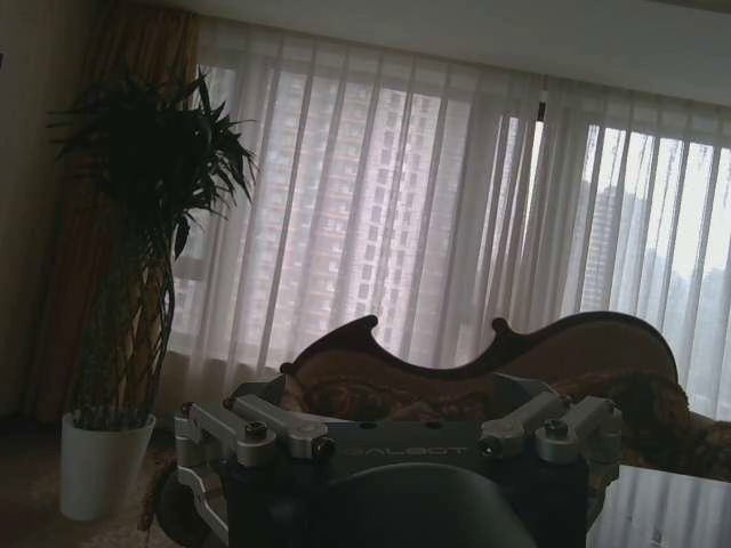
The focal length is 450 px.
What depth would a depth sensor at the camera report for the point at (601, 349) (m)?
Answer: That's 1.85 m.
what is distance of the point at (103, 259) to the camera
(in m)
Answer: Around 2.29 m.
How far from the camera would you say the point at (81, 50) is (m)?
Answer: About 2.28 m.
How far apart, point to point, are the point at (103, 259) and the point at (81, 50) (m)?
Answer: ~1.07 m
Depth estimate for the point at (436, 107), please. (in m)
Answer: About 2.51 m.
